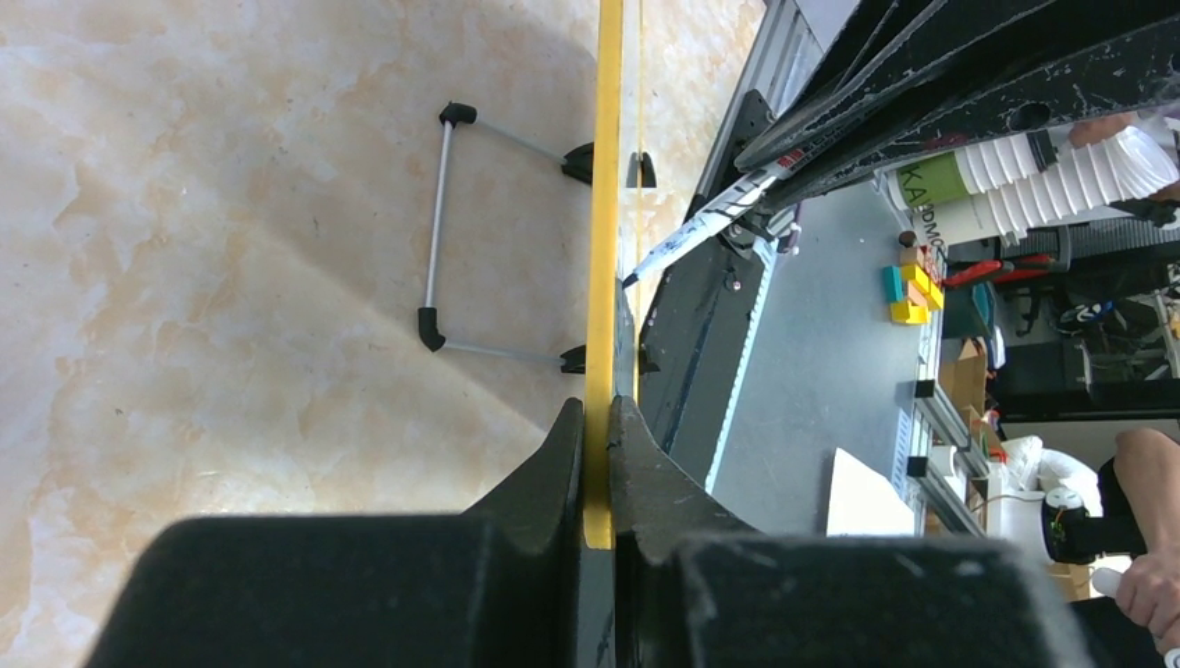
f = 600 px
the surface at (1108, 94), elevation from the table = 30.3 cm
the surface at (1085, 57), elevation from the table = 30.0 cm
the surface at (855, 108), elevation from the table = 24.7 cm
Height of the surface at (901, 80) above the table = 26.1 cm
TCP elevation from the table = 20.4 cm
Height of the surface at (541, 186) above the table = 0.0 cm
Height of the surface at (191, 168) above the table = 0.0 cm
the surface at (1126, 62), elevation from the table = 30.7 cm
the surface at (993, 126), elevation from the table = 27.8 cm
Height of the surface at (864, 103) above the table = 25.0 cm
